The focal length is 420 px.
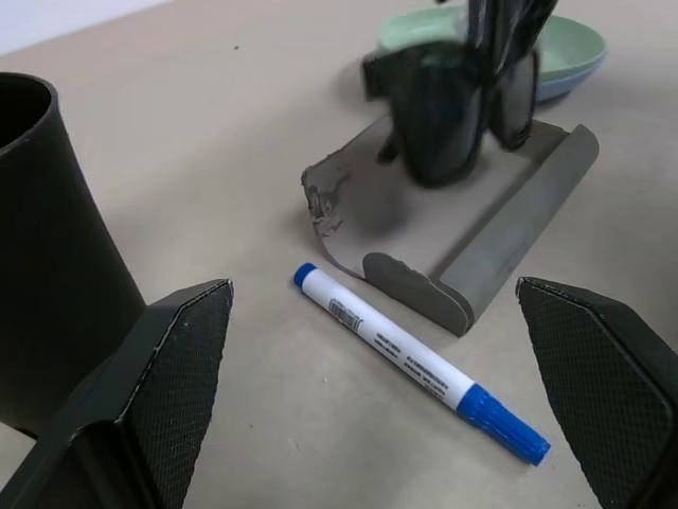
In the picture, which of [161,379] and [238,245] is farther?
[238,245]

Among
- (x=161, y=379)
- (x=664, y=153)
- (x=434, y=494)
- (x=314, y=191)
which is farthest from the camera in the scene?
(x=664, y=153)

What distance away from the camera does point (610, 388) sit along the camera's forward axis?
0.222ft

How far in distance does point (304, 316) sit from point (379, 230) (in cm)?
6.8

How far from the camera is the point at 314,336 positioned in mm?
193

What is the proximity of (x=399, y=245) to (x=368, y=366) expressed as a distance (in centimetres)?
7.4

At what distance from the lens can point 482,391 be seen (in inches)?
6.30

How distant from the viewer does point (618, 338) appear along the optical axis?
0.067 metres

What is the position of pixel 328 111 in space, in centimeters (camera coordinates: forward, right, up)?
(32.5, -0.8, 11.3)

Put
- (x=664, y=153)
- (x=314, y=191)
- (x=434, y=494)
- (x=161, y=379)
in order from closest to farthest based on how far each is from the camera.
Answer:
(x=161, y=379)
(x=434, y=494)
(x=314, y=191)
(x=664, y=153)

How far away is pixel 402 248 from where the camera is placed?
22.7cm

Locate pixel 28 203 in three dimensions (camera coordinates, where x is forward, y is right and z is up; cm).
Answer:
(10.2, -7.7, 1.3)

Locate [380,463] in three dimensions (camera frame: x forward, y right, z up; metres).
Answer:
(0.153, 0.015, -0.078)

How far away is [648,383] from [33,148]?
134mm

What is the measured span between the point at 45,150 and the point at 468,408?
0.160m

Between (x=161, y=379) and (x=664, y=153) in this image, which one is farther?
(x=664, y=153)

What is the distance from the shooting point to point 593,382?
0.072 metres

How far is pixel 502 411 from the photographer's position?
0.155 meters

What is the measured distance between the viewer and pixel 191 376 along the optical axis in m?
0.075

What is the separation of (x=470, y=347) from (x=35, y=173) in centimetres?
17.1

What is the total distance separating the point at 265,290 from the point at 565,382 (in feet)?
0.505

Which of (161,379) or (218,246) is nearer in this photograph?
(161,379)

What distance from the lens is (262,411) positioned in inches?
6.65
